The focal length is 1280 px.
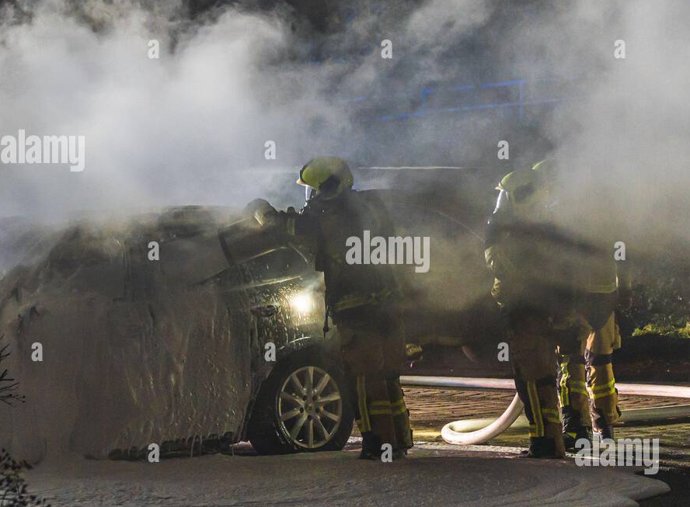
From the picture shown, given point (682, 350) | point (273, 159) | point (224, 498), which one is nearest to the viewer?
point (224, 498)

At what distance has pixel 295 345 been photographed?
7.81 m

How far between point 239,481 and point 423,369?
30.5 feet

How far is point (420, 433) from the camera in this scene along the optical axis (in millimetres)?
10091

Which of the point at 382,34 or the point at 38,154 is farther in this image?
the point at 382,34

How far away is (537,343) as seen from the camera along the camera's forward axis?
8.08 m

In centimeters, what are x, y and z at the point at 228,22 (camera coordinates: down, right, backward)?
(-227, -115, -1267)

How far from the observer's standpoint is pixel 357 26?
15340 millimetres

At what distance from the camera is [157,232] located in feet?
25.3

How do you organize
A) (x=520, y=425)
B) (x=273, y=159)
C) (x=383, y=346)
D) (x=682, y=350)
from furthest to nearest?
(x=682, y=350)
(x=273, y=159)
(x=520, y=425)
(x=383, y=346)

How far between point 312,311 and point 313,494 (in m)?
1.75

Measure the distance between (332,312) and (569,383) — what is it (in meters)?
1.76

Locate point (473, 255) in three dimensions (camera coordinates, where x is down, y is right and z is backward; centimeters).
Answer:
(2, 105, -1043)

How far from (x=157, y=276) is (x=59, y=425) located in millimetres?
1006

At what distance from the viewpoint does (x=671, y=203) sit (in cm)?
1326

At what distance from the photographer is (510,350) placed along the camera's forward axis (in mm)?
8283

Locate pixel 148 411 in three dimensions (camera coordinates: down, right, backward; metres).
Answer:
(0.89, -1.10, -7.20)

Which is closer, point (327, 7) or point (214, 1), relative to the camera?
point (214, 1)

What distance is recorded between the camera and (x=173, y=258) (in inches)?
297

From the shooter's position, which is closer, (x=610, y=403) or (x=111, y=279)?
(x=111, y=279)

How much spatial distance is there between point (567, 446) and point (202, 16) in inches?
241

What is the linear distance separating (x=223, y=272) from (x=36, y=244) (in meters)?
1.09

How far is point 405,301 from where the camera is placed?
10.4 metres
